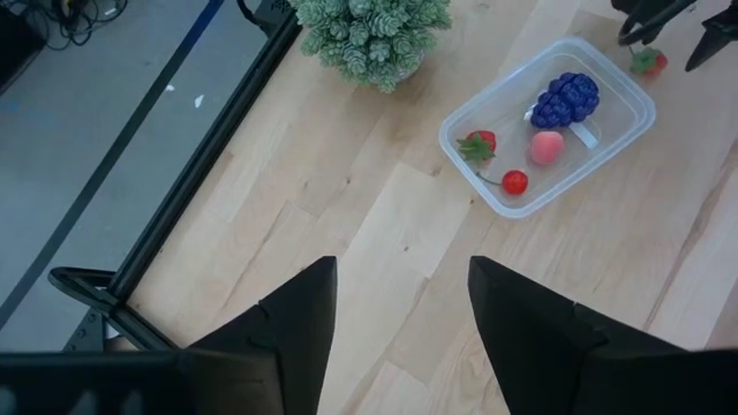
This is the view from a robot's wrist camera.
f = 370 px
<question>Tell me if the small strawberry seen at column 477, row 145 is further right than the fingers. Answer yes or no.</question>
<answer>yes</answer>
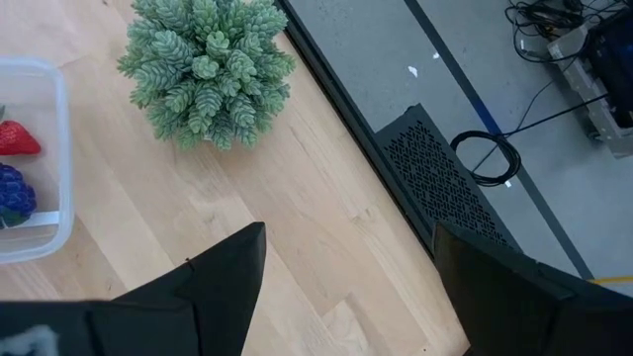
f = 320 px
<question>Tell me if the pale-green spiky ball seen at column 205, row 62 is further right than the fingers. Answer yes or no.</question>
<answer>no</answer>
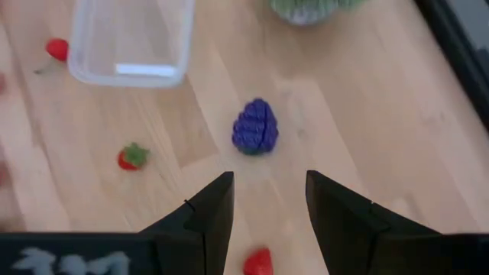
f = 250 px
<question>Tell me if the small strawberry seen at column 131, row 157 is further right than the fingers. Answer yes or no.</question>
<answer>no</answer>
